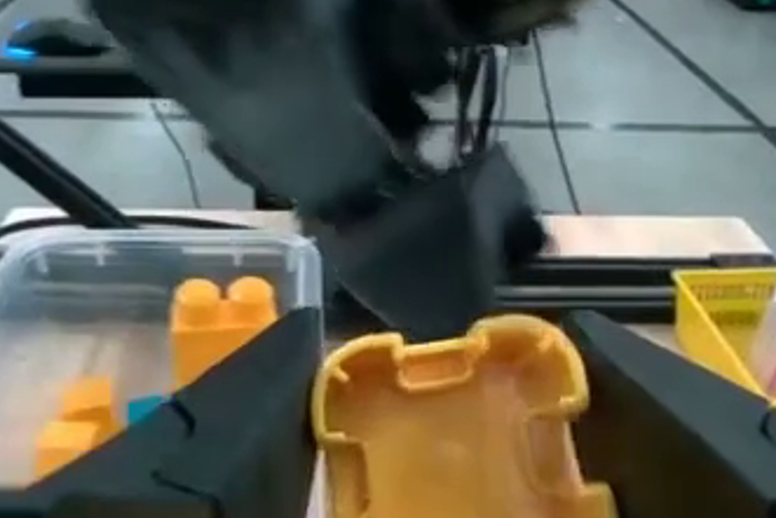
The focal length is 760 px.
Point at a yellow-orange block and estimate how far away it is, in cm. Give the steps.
Position in the image: (458, 472)
Endpoints: (326, 495), (576, 454)
Size in pixels = √((576 - 326)² + (495 - 454)²) = 253 px
True size ≈ 3.0 cm
Distance = focal length · true size / size in pixels = 760 · 3.0 / 253 = 9.0 cm
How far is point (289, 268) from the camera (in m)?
0.479
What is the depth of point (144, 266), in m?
0.485
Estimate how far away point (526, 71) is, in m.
3.726
